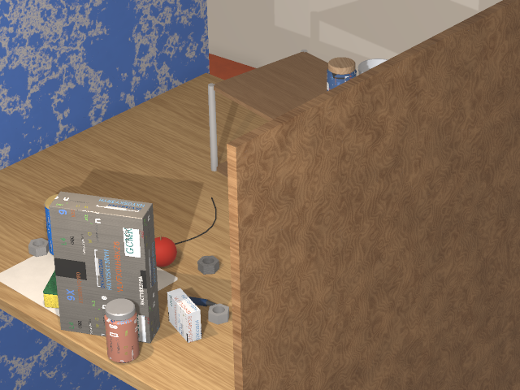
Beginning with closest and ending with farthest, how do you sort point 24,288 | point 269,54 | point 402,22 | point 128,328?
point 128,328
point 24,288
point 402,22
point 269,54

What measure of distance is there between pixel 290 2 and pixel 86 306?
315.0 cm

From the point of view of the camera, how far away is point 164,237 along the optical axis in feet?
10.69

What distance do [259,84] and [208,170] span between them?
248 millimetres

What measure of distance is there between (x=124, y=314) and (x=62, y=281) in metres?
0.17

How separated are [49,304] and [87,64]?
2.596ft

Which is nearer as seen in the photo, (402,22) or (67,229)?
(67,229)

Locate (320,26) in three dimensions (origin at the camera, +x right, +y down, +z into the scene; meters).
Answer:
(0.229, -0.637, 5.959)

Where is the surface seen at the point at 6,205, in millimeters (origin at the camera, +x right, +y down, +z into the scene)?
(-562, 24, 3495)

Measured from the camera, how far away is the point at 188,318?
9.861ft

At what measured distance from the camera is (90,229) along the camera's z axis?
2.94 meters

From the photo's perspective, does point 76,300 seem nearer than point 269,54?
Yes

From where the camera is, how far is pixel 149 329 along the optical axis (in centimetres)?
301.8

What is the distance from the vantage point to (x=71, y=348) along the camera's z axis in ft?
10.05

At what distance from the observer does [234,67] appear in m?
6.26

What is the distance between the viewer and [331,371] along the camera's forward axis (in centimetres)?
289.7

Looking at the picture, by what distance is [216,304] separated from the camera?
10.273 feet

